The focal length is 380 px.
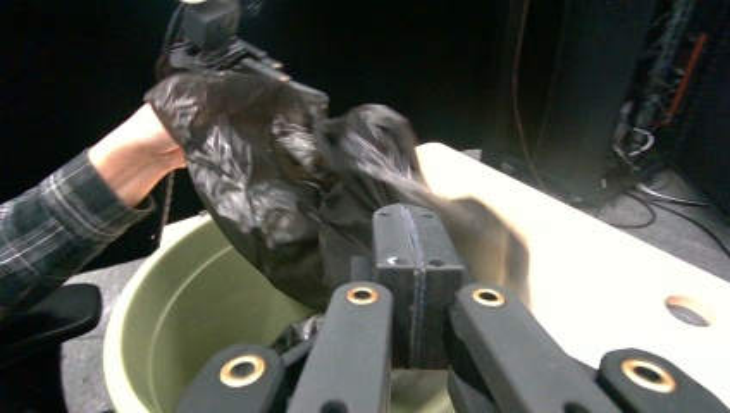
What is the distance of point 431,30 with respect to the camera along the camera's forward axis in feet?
4.58

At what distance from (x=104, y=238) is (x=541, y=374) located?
0.42 m

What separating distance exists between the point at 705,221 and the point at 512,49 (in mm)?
1160

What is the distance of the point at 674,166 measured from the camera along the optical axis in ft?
5.99

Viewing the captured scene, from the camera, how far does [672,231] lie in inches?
63.40

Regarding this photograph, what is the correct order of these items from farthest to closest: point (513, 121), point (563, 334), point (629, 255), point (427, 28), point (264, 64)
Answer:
point (513, 121) > point (427, 28) > point (629, 255) > point (563, 334) > point (264, 64)

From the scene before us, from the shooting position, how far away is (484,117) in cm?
172.0

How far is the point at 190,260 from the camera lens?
0.26 meters

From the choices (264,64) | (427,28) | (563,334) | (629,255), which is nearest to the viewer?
(264,64)

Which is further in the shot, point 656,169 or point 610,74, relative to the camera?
point 656,169

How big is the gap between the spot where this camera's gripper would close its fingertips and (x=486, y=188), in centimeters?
59.4

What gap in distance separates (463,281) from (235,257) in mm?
247

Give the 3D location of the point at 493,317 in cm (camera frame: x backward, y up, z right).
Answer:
(-6.4, -1.9, 2.2)

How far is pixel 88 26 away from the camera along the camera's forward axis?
92.9 centimetres

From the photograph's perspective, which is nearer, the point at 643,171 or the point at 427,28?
the point at 427,28

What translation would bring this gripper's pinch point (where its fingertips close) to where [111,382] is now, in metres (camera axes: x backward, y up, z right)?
(-0.054, -0.073, -0.122)

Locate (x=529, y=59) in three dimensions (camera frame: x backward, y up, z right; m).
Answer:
(-1.529, 0.603, 0.677)

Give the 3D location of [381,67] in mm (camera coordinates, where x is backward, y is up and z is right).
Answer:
(-1365, 505, 61)

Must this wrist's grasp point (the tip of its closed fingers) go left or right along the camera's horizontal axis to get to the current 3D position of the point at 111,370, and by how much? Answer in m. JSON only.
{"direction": "left", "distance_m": 0.126}

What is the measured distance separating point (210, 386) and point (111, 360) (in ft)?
0.55

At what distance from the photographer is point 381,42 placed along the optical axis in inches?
51.87

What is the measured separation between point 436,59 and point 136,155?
1.33 meters

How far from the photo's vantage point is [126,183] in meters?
0.35

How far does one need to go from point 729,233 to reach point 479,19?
1389 mm

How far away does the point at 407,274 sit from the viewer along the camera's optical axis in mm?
78

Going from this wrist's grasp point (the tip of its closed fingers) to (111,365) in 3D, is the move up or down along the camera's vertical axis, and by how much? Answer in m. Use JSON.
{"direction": "down", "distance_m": 0.068}
